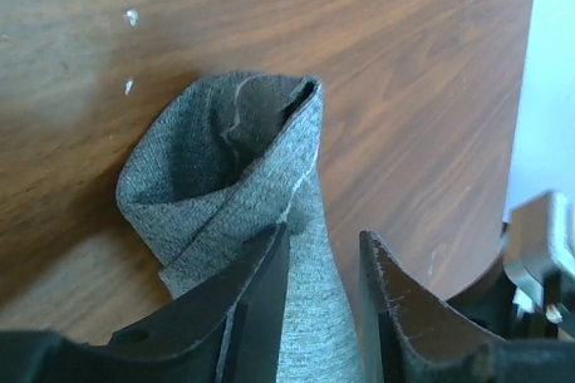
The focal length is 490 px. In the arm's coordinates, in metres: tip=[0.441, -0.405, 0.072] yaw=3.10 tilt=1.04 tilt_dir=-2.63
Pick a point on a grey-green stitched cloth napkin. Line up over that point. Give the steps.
Grey-green stitched cloth napkin: at (222, 167)
Where the gripper would land: (291, 225)
Error right in the picture ≈ 0.003 m
Error up in the picture ≈ 0.011 m
Picture right, in the arm's axes = (cos(yaw), sin(yaw)) = (cos(3.10), sin(3.10)) = (-0.999, 0.042)
Picture up, in the arm's axes = (-sin(yaw), cos(yaw)) = (-0.042, -0.999)
Move = error right × picture right + error up × picture up = 0.003 × (-0.999, 0.042) + 0.011 × (-0.042, -0.999) = (-0.003, -0.011) m
Goal = tip + move = (0.441, -0.405) + (-0.003, -0.011) = (0.438, -0.416) m
Distance to move = √((-0.003)² + (-0.011)²) = 0.011 m
Lined up already (within 0.02 m)? 0.011 < 0.02, so yes
